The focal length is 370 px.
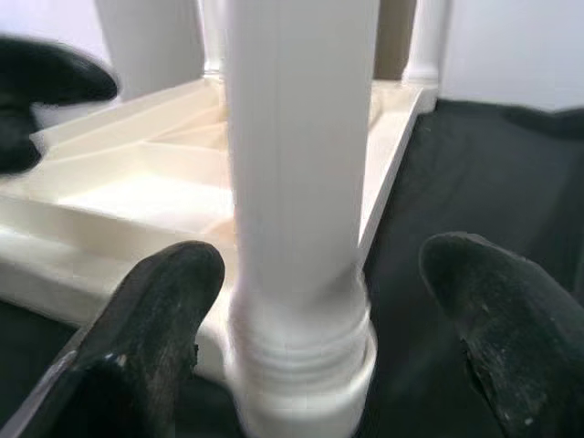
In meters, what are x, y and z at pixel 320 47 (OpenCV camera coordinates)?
(0.005, -0.031, 0.069)

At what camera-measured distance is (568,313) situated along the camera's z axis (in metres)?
0.063

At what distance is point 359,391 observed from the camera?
4.27 inches

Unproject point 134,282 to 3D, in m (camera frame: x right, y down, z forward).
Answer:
(-0.030, 0.013, 0.069)

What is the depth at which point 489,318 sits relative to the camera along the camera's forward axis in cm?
7.0

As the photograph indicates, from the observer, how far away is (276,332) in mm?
97

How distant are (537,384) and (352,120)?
0.190ft

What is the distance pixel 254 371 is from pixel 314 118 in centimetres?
7.2

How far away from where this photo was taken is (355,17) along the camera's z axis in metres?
0.070

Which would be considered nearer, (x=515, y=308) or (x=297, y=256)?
(x=515, y=308)

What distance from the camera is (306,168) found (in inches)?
3.11

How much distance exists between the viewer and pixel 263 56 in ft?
0.231

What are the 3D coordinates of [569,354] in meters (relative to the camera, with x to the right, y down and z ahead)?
(0.041, 0.021, 0.054)

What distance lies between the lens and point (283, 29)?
2.68 inches

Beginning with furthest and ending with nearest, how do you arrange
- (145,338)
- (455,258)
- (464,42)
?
(464,42) > (455,258) > (145,338)

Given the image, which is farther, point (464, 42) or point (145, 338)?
point (464, 42)

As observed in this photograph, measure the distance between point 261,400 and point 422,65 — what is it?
1.641 ft

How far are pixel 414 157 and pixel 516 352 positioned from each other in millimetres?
317

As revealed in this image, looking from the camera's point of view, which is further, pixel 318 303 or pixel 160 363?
pixel 318 303

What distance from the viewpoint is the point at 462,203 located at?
0.278 meters

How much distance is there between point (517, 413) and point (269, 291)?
0.182 ft

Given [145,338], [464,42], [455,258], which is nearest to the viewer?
[145,338]
